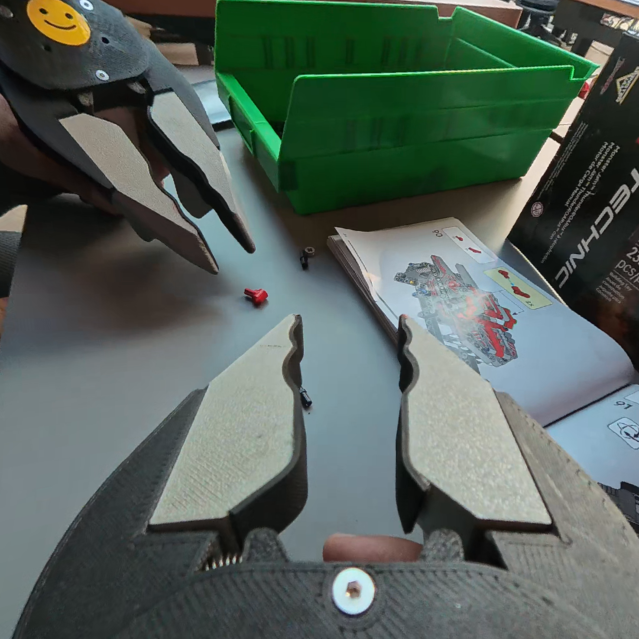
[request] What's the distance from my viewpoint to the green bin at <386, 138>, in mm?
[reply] 287 mm.
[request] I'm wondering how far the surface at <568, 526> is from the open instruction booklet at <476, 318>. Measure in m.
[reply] 0.180 m.
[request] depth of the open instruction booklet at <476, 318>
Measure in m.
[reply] 0.220 m.
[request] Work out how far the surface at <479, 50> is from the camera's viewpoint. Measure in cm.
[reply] 41.0 cm.
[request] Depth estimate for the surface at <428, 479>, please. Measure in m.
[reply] 0.065 m.
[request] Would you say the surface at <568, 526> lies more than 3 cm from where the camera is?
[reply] Yes.
